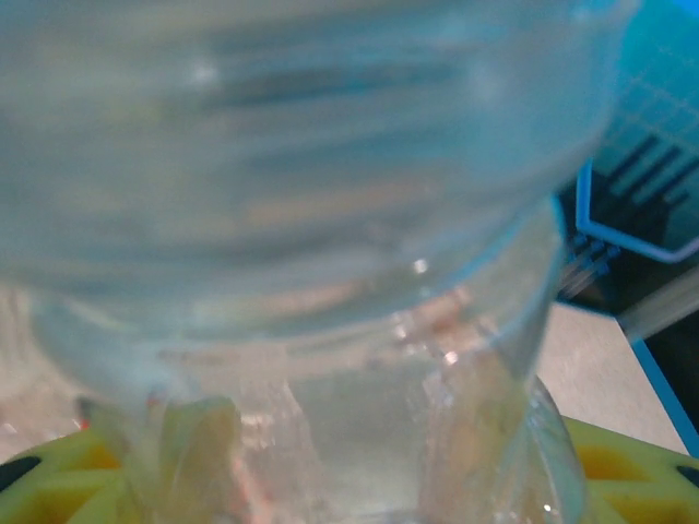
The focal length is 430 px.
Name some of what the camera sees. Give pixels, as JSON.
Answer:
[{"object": "clear bottle", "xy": [329, 361]}]

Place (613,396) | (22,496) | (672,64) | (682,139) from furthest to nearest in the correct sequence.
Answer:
(613,396)
(682,139)
(672,64)
(22,496)

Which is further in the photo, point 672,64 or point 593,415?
point 593,415

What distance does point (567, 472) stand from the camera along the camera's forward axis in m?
0.068

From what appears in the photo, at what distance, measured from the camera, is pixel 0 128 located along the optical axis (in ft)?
0.577

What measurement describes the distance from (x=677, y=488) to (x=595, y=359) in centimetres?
72.5

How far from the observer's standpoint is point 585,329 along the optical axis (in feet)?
2.362

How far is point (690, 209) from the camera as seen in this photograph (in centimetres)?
60.5

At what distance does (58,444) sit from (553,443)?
8.1 cm

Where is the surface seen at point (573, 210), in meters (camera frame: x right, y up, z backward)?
(0.318, 0.073, -0.598)

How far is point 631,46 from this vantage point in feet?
1.416

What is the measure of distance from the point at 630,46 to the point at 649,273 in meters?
0.428

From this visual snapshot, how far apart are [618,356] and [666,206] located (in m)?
0.261

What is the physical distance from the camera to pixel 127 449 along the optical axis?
0.230 ft

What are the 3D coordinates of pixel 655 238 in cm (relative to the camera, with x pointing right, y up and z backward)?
(47.1, 3.5, -64.7)

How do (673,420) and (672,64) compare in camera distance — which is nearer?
(672,64)

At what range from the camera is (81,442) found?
0.068m

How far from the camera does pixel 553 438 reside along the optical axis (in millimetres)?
71
